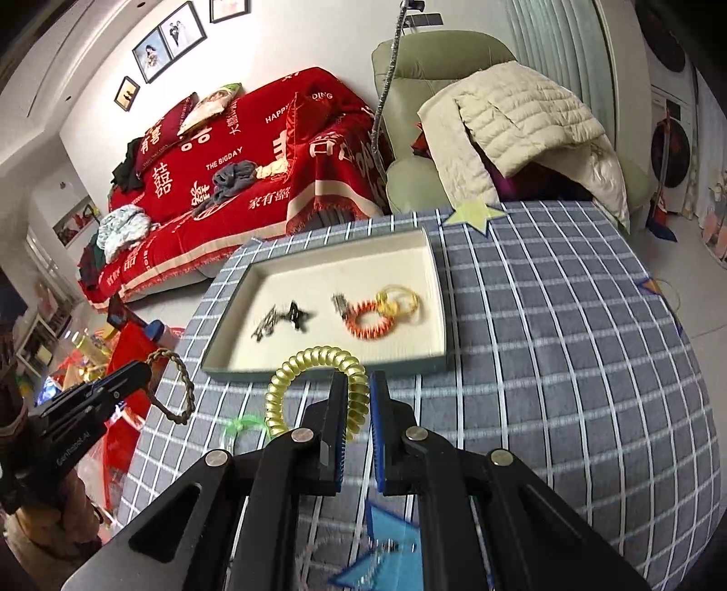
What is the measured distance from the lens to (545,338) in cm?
24.0

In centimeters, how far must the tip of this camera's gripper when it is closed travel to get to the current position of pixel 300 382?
18.3

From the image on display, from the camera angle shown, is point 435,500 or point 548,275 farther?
point 548,275

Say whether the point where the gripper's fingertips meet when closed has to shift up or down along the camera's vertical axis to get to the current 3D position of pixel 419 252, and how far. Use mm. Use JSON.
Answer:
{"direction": "up", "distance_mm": 120}

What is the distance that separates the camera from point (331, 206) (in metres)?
0.944

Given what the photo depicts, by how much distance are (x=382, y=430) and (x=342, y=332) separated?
250 millimetres

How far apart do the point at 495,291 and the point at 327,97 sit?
145.4 cm

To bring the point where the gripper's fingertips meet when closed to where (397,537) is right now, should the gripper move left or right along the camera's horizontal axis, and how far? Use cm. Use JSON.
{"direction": "right", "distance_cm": 3.2}

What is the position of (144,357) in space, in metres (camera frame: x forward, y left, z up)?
(0.532, 0.514, -0.113)

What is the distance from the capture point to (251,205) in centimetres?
109.0

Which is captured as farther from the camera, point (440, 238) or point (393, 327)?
point (440, 238)

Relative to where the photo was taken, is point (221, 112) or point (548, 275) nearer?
point (548, 275)

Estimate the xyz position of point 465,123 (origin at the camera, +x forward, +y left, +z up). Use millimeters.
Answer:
(538, -272, 462)

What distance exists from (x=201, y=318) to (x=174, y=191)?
1.792 m

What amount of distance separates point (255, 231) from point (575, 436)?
3.947ft

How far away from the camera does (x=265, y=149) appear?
136.4 cm

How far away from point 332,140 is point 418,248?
0.678 m

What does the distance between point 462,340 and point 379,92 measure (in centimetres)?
118.4

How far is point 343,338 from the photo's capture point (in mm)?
320

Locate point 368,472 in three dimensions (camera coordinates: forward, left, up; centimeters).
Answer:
(21.3, -1.1, -14.0)

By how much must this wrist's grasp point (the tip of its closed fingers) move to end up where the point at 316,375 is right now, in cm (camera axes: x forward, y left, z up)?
(15.1, 4.2, -3.0)

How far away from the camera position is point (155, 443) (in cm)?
28.6

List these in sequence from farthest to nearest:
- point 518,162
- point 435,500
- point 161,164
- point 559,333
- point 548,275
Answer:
point 161,164 → point 518,162 → point 548,275 → point 559,333 → point 435,500

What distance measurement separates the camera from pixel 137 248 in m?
1.463

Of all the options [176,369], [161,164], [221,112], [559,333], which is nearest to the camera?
[559,333]

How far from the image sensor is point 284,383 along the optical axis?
13.5 centimetres

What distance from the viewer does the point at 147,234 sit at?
1626 millimetres
